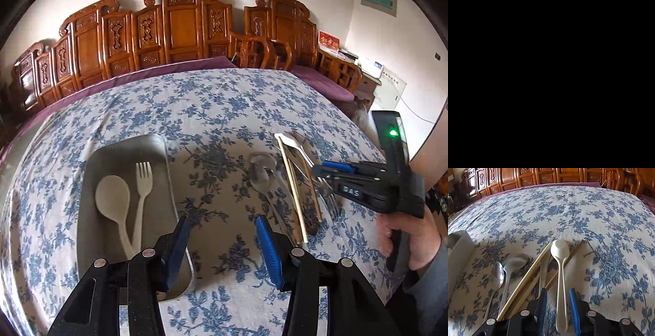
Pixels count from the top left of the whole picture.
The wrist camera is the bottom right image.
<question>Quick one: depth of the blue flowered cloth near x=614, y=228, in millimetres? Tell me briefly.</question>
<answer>Close to 219 millimeters.</answer>
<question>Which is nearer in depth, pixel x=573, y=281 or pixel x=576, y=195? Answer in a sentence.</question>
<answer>Pixel x=573, y=281 is closest.</answer>
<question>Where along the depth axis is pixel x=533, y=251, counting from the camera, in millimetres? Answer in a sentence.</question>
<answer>That's 199 millimeters.</answer>
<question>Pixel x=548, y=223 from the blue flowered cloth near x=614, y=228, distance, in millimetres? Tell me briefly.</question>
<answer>approx 149 millimeters</answer>
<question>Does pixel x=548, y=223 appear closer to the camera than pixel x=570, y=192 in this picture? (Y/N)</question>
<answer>Y</answer>
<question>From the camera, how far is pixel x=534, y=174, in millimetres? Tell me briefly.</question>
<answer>986 millimeters or so.</answer>
